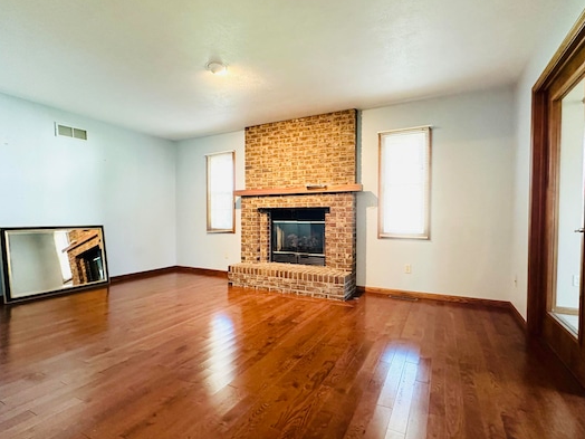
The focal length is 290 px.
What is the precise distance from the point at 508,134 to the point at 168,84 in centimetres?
405

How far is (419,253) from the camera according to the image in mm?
3865

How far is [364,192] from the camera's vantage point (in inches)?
167

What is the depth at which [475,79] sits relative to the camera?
326 centimetres

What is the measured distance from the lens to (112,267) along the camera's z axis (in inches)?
199

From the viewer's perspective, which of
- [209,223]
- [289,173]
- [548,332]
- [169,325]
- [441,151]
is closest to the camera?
[548,332]

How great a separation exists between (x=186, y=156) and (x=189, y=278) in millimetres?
2458

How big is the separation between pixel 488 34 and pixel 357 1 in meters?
1.22

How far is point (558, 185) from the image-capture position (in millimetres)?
2423

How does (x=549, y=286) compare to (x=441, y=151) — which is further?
(x=441, y=151)

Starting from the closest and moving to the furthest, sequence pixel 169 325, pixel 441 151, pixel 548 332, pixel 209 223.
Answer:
pixel 548 332 < pixel 169 325 < pixel 441 151 < pixel 209 223

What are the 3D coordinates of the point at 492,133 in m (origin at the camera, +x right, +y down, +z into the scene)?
(2.43, -1.04, 3.49)

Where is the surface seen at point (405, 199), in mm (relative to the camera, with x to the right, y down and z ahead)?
(1562, -270, 3974)

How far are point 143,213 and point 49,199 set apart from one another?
1.44 metres

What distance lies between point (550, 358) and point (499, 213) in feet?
5.90

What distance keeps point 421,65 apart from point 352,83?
749 mm

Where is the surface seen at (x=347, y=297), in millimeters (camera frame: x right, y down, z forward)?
(747, 1051, 3871)

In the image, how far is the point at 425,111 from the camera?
12.6ft

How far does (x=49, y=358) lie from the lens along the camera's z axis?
90.6 inches

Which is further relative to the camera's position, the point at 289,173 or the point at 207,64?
the point at 289,173

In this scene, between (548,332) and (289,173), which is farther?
(289,173)

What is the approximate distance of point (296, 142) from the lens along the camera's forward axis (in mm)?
4674

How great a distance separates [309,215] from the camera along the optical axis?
4695mm
